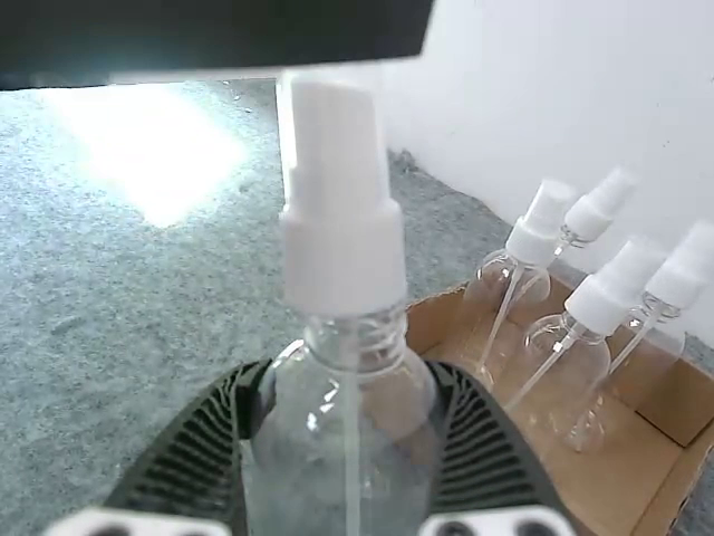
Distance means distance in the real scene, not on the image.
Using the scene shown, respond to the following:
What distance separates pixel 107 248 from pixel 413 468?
11.93 inches

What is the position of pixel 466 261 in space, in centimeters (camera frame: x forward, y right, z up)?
(44.4, 8.8, 0.7)

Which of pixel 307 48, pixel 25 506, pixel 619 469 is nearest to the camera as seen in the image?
pixel 307 48

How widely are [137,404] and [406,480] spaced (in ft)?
0.640

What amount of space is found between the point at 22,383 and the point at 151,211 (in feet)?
0.541

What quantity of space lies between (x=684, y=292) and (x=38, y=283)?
0.354m

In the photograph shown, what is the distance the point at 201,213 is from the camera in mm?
393

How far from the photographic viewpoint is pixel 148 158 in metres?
0.441

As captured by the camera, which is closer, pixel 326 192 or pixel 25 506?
pixel 326 192

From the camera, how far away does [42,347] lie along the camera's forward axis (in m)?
0.272

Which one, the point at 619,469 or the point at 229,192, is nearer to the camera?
the point at 619,469

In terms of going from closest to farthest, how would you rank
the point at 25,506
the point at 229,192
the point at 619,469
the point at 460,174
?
the point at 25,506, the point at 619,469, the point at 229,192, the point at 460,174

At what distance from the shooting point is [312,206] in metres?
0.087

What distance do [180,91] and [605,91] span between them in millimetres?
420

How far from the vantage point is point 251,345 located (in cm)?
29.8

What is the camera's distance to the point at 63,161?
411mm

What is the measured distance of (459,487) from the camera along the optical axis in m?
0.088

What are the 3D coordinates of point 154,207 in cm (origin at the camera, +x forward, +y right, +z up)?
(38.9, -16.4, 4.8)

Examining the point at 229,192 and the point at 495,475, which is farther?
the point at 229,192

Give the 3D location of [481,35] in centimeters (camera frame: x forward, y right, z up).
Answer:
(48.4, 11.0, 22.4)

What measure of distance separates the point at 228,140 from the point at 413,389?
0.431m

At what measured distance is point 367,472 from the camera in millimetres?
109

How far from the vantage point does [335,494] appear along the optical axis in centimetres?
11.0
